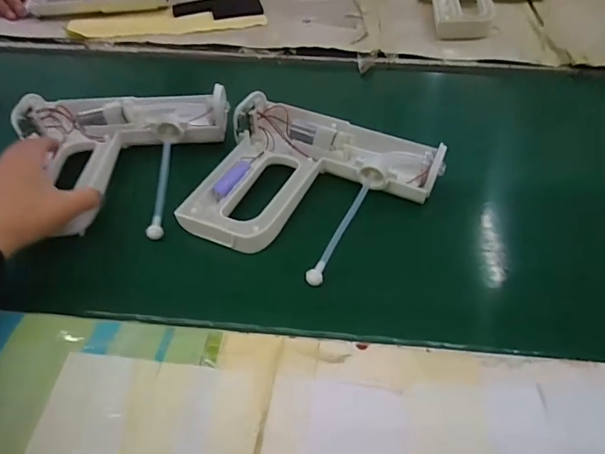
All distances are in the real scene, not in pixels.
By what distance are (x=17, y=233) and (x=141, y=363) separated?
0.139 metres

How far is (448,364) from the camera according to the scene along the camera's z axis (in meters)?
0.306

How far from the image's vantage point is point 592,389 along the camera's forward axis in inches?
11.46

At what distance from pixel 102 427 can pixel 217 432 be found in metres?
0.075

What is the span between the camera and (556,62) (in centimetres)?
56.3

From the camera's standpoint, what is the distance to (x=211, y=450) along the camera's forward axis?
0.905 ft

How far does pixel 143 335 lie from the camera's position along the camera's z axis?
32.5cm

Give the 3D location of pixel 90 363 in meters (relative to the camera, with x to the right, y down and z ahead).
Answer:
(-0.150, 0.096, 0.304)

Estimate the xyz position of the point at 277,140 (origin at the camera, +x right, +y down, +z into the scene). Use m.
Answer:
(-0.028, -0.097, 0.482)

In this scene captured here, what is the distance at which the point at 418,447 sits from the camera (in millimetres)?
275

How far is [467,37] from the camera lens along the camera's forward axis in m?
0.619

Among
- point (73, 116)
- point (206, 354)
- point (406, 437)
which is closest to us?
point (406, 437)

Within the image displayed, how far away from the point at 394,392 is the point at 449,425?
0.039 m

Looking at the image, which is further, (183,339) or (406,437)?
(183,339)

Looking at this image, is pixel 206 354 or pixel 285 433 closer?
pixel 285 433

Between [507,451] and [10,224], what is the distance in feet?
1.242

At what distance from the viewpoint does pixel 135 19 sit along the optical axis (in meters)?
0.685

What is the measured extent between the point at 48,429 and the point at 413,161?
36.4cm

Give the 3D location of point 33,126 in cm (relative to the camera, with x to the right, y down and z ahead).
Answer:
(-28.7, -10.7, 45.9)

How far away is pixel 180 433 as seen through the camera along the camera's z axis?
0.922 ft

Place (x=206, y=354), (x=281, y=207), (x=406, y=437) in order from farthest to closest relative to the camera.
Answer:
(x=281, y=207)
(x=206, y=354)
(x=406, y=437)

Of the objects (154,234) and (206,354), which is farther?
(154,234)

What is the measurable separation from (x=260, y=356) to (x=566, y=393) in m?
0.210
